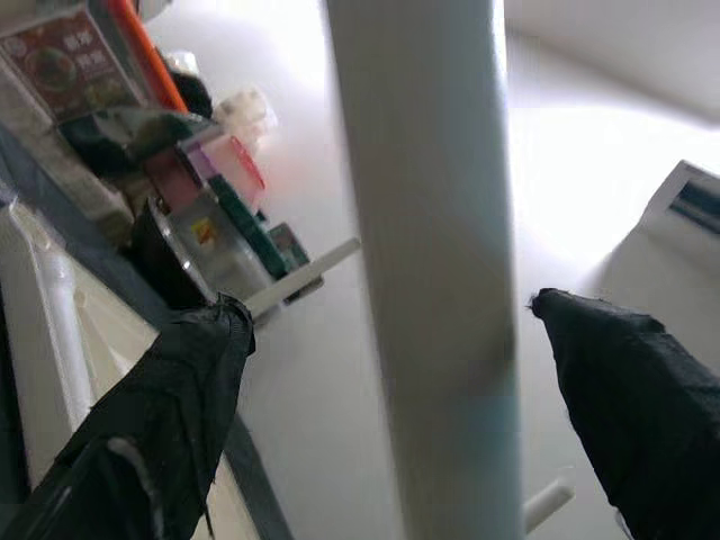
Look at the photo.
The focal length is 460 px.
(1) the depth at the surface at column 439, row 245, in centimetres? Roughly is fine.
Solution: 9
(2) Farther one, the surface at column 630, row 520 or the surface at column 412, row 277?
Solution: surface at column 412, row 277
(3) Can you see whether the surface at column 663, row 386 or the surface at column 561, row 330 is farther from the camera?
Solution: surface at column 561, row 330
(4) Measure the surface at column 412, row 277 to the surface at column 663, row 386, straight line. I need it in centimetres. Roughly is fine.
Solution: 5
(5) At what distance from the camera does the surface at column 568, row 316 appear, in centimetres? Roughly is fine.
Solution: 9
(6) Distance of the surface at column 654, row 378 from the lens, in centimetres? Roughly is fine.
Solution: 7
